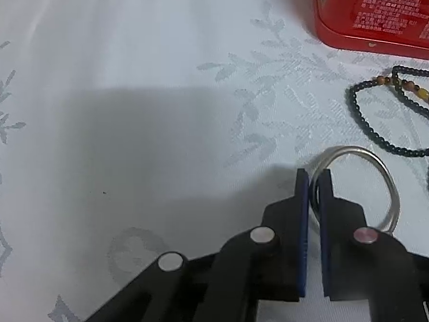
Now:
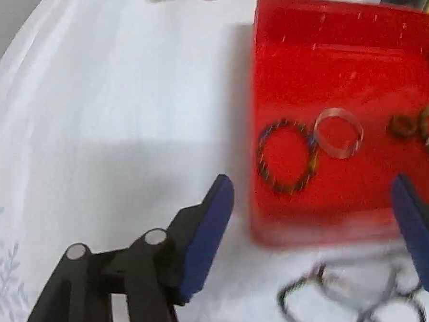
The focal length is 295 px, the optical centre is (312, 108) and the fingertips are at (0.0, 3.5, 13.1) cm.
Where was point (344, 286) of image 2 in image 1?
[421, 96]
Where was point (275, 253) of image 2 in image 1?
[342, 50]
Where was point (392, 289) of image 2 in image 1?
out of view
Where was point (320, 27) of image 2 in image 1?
out of view
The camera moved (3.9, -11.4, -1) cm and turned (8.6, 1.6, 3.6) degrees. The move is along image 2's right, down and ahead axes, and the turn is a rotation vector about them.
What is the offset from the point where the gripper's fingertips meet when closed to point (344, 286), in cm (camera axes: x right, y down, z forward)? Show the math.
Match in image 1: (421, 96)
Lens distortion: too large to triangulate
Depth by eye ≈ 18.3 cm
Right of the camera ≈ 2.3 cm
Down from the camera ≈ 12.8 cm
From the fingertips = (right, down, depth) − fingertips = (2.3, 12.8, 18.3) − (0.0, 3.5, 13.1) = (2.3, 9.3, 5.2) cm
Between the fingers? no
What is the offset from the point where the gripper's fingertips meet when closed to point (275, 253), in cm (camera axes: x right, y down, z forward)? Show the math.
Match in image 1: (342, 50)
Lens distortion: too large to triangulate
Depth by eye ≈ 19.2 cm
Right of the camera ≈ -2.7 cm
Down from the camera ≈ 10.4 cm
From the fingertips = (right, down, depth) − fingertips = (-2.7, 10.4, 19.2) − (0.0, 3.5, 13.1) = (-2.7, 6.9, 6.1) cm
Between the fingers? no
